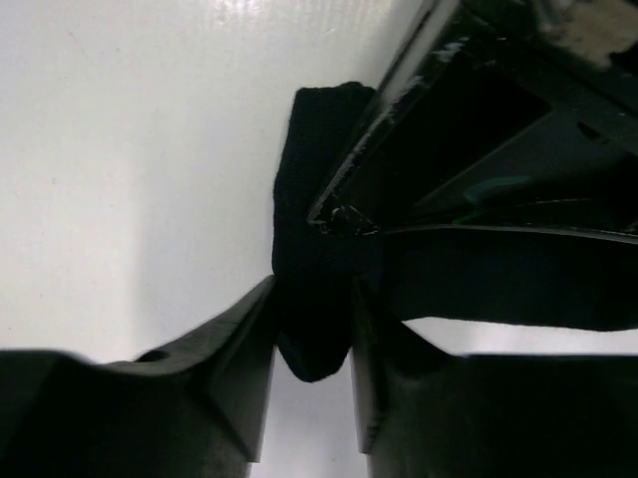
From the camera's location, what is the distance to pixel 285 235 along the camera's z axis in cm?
13.8

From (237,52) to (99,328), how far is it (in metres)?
0.129

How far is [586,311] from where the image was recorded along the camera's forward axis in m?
0.151

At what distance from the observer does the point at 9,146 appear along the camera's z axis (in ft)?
0.470

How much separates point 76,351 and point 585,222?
0.200m

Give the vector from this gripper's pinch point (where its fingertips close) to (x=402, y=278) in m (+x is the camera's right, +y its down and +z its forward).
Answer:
(0.034, -0.003, 0.001)

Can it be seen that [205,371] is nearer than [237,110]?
Yes

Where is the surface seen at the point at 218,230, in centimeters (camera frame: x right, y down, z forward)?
(-4.2, -0.3, 15.3)

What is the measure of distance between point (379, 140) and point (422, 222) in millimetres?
35

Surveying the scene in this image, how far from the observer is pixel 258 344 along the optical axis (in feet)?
0.342

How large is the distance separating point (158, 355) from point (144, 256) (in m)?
0.091

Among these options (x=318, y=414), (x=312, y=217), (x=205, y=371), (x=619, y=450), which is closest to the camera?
(x=619, y=450)

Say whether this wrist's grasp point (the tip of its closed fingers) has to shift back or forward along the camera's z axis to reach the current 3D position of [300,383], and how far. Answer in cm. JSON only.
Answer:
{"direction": "forward", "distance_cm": 2.8}

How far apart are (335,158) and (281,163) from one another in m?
0.020

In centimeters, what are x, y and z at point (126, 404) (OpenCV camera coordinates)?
(-2.3, 1.9, 4.4)

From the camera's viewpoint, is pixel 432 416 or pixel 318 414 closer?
pixel 432 416

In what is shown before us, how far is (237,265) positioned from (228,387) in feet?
0.283

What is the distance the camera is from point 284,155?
0.138 m

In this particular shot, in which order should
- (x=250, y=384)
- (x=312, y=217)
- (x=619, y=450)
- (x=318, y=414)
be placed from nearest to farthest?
(x=619, y=450) → (x=250, y=384) → (x=312, y=217) → (x=318, y=414)

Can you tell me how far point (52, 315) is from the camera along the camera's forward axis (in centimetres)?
16.8

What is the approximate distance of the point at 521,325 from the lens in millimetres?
160

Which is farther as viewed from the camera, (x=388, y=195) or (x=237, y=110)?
(x=237, y=110)

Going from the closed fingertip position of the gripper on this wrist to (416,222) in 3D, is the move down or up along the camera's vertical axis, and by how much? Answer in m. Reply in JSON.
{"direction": "up", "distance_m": 0.023}

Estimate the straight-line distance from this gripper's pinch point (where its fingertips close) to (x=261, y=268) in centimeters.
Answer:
2.4

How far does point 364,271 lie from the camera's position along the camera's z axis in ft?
0.465

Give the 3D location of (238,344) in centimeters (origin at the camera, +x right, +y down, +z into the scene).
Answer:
(-1.9, 2.3, 8.5)

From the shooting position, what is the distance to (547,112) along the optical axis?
0.233ft
